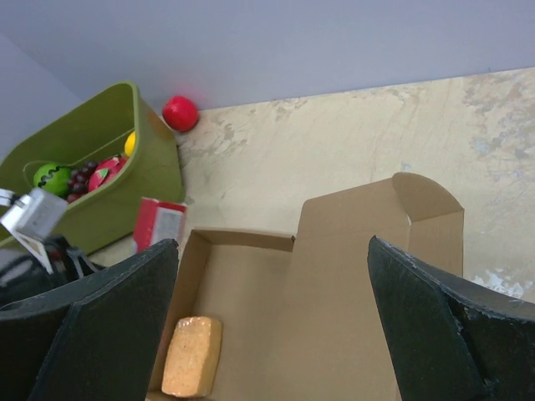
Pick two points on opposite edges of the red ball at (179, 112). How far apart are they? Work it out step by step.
Physical span ≈ 7.5 cm
Opposite edges: (168, 101), (193, 126)
Span in pixels = sqrt((193 - 168)^2 + (126 - 101)^2) = 35 px
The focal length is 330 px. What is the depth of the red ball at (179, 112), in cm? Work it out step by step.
Depth = focal length * physical span / span in pixels = 330 * 7.5 / 35 = 70.7 cm
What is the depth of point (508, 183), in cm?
45.1
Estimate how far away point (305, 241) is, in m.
0.433
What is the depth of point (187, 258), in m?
0.562
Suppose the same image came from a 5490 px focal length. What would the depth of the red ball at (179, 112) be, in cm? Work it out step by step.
Depth = focal length * physical span / span in pixels = 5490 * 7.5 / 35 = 1176.4 cm
